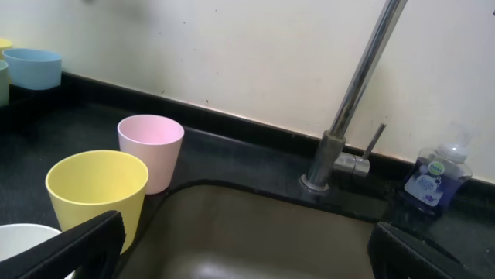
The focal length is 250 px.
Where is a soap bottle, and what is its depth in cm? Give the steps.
Location: (441, 173)
Endpoints: (413, 205), (469, 133)
Size in pixels = √((469 − 413)² + (205 − 133)²) = 91 px
Physical size ≈ 14.9 cm
Distance from the camera = focal length × physical size ÷ size in pixels = 250 × 14.9 ÷ 91 = 40.9 cm
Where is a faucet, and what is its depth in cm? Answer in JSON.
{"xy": [330, 160], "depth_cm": 38.5}
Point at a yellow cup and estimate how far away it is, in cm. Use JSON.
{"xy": [97, 180], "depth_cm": 26.4}
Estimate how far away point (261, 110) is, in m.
0.482
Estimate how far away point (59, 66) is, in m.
0.434
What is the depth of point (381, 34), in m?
0.324
